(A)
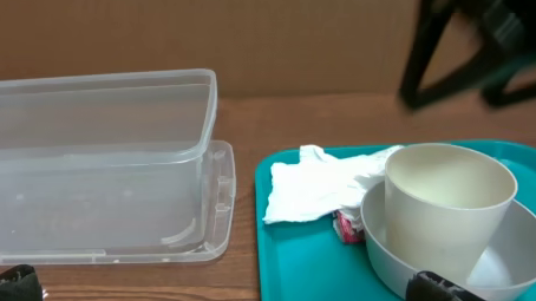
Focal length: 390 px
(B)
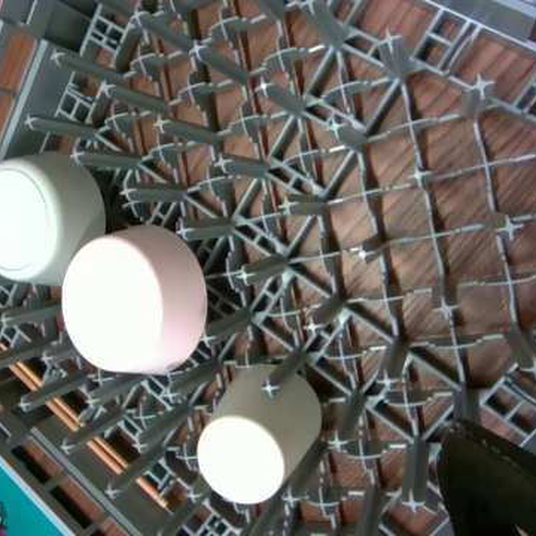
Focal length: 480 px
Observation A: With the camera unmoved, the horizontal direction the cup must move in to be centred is left.
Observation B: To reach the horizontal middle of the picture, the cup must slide right.
